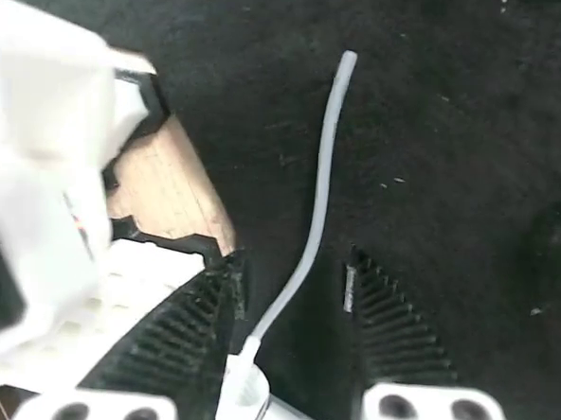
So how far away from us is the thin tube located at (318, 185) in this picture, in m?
0.137m
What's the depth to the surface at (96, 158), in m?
0.117m
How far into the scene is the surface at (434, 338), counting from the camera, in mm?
94mm
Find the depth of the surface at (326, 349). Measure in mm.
150mm
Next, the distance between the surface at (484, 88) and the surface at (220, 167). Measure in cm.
8.3cm
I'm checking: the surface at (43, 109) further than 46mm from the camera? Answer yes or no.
yes
